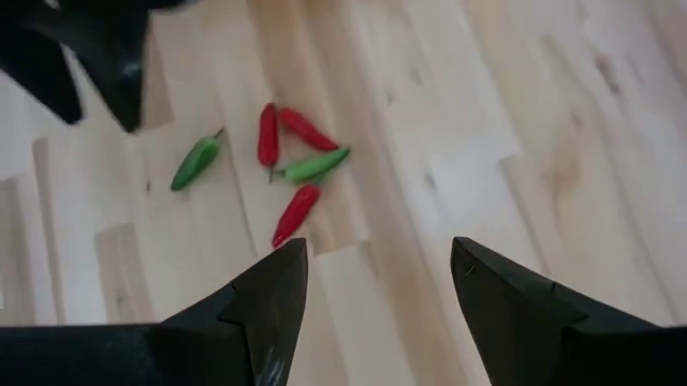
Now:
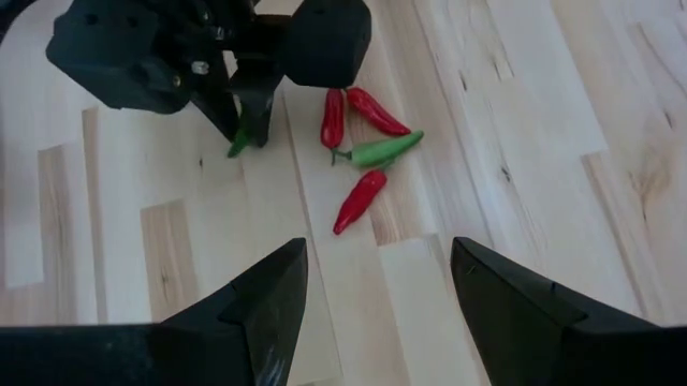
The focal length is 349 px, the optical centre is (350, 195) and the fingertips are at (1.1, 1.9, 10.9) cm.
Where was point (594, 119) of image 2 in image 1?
[509, 125]
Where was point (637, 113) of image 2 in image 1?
[548, 118]
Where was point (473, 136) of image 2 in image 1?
[398, 146]
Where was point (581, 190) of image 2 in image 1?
[499, 192]
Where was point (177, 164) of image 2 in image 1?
[126, 190]
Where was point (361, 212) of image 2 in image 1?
[297, 225]
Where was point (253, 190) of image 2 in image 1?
[199, 211]
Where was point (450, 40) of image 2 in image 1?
[375, 56]
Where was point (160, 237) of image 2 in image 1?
[114, 260]
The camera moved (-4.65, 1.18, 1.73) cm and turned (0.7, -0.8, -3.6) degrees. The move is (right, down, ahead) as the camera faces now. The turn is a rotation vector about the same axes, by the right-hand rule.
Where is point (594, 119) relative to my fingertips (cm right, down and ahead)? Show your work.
Same point in image 1: (509, 125)
Lens distortion: small
Corrected for the turn = (509, 125) rotated by (-0.7, 0.8, 3.6) degrees = (519, 139)
Parallax in x = 519 - 594 = -75 px
Pixels from centre = 519 - 350 = 169 px
Depth = (focal length * move right - pixels from centre * move ahead) / parallax = (349 * (-4.65) - 169 * 1.73) / (-75) = (-1622.85 - 292.37) / (-75) = -1915.22 / (-75) = 25.5 cm
Right of the camera: about 18.1 cm
Down from the camera: about -5.6 cm
From the fingertips = (right, down, depth) - fingertips = (18.1, -5.6, 25.5) - (1.1, 1.9, 10.9) = (17.0, -7.5, 14.6) cm
Between the fingers? no
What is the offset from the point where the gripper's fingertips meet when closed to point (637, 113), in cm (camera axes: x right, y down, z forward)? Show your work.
Same point in image 1: (548, 118)
Lens distortion: small
Corrected for the turn = (548, 118) rotated by (-0.7, 0.8, 3.6) degrees = (558, 135)
Parallax in x = 558 - 637 = -79 px
Pixels from centre = 558 - 350 = 208 px
Depth = (focal length * move right - pixels from centre * move ahead) / parallax = (349 * (-4.65) - 208 * 1.73) / (-79) = (-1622.85 - 359.84) / (-79) = -1982.69 / (-79) = 25.1 cm
Right of the camera: about 20.9 cm
Down from the camera: about -6.0 cm
From the fingertips = (right, down, depth) - fingertips = (20.9, -6.0, 25.1) - (1.1, 1.9, 10.9) = (19.8, -7.9, 14.2) cm
Between the fingers? no
